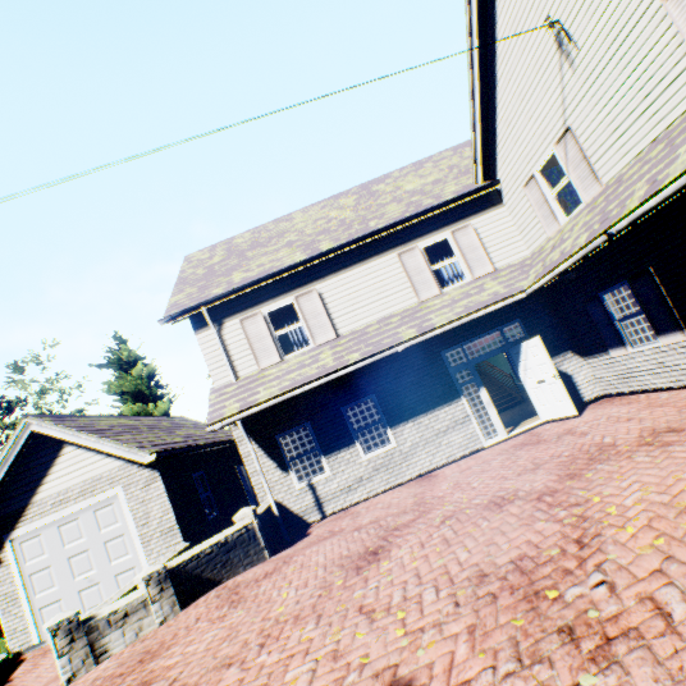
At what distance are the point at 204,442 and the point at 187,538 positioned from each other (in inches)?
172

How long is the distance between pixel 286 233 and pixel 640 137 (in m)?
10.9

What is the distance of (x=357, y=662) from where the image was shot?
340 cm

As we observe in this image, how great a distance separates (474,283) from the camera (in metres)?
12.0

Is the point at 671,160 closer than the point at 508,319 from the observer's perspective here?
Yes

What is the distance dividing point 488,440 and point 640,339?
531cm

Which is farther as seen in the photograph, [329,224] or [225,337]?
[329,224]

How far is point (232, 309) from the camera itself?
1216 cm

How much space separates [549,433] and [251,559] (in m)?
7.56

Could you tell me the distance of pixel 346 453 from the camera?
37.2ft

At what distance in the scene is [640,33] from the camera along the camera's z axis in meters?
6.99

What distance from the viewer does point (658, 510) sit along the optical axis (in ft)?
12.9

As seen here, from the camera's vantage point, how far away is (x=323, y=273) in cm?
1233

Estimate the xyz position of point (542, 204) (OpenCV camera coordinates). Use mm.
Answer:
(5184, -3586, 10894)

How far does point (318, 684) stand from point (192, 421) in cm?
1913

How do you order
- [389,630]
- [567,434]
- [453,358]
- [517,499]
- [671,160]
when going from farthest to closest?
[453,358] → [567,434] → [671,160] → [517,499] → [389,630]

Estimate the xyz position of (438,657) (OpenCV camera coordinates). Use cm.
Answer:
(74, 243, 303)

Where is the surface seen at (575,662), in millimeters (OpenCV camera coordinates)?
(1455, 2002, 2462)

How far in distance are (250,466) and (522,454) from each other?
705cm

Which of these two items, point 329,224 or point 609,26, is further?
point 329,224

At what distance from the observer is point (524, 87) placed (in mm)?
9982

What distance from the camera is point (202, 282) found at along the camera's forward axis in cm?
1362

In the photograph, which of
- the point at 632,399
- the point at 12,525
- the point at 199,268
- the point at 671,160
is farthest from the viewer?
the point at 199,268
